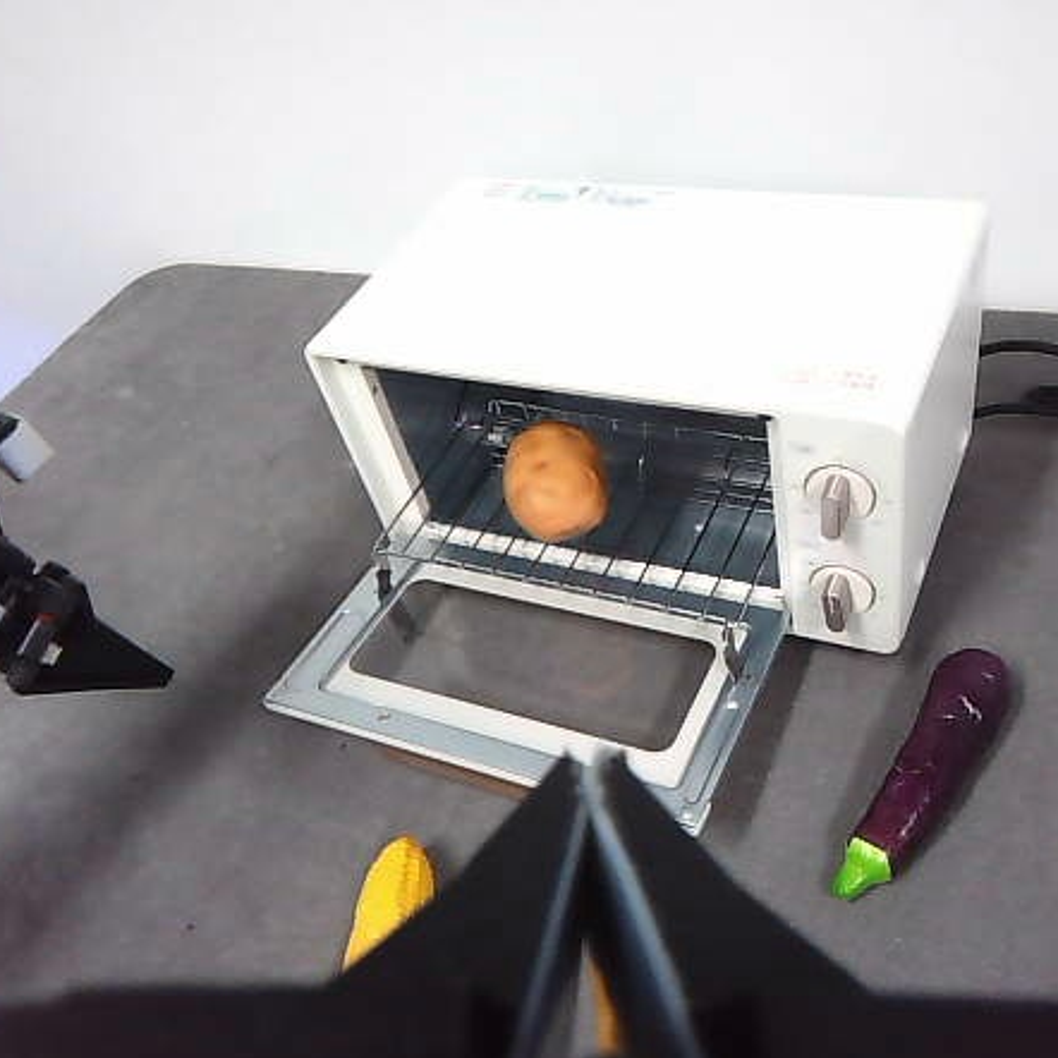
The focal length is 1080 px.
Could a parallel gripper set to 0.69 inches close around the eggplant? no
